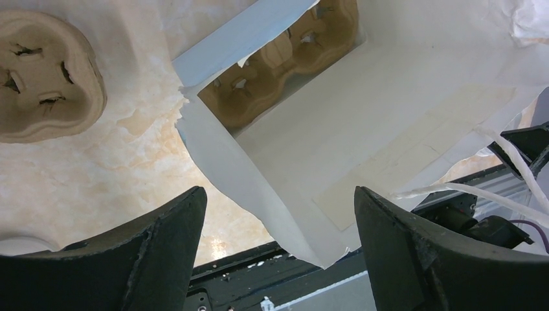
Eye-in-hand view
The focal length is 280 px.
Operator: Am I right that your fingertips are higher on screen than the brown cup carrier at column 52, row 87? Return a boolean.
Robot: False
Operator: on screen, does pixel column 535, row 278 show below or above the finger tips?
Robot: Below
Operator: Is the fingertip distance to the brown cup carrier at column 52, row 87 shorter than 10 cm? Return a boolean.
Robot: False
